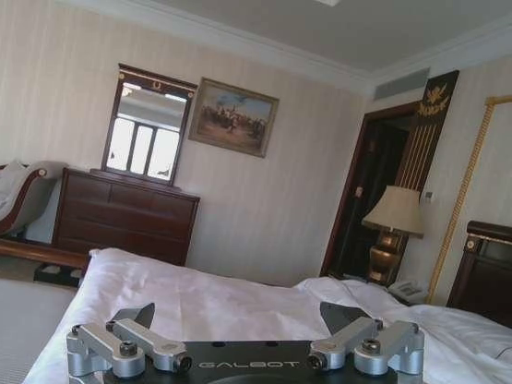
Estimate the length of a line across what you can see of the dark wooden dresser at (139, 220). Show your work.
Real size: about 114.2 cm
Edge pixels: (58, 206), (191, 229)
Size in the image = sqrt((191 - 58)^2 + (229 - 206)^2) = 135 px
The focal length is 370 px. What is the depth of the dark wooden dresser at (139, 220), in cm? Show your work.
Distance from the camera = focal length * real size / size in the image = 370 * 114.2 / 135 = 313.0 cm
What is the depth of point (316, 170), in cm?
388.5
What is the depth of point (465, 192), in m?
2.405
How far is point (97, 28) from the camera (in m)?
3.294
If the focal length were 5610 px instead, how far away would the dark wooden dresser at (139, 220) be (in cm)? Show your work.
Distance from the camera = focal length * real size / size in the image = 5610 * 114.2 / 135 = 4745.6 cm
